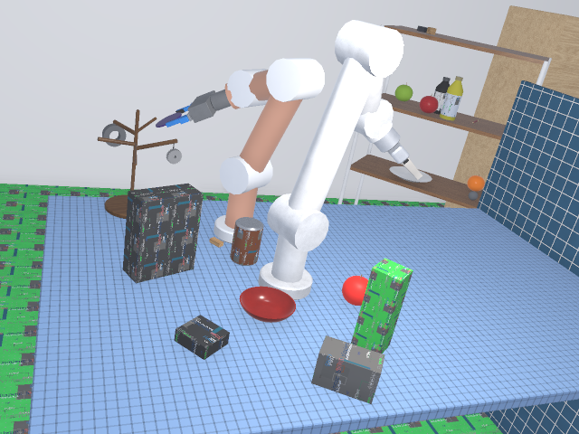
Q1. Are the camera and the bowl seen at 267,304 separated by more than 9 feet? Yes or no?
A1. no

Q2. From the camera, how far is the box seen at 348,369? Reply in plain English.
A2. Depth: 3.4 feet.

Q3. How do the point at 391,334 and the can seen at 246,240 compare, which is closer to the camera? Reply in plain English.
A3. It's the point at 391,334.

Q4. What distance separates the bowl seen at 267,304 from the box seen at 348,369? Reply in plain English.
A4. Straight line: 1.0 feet.

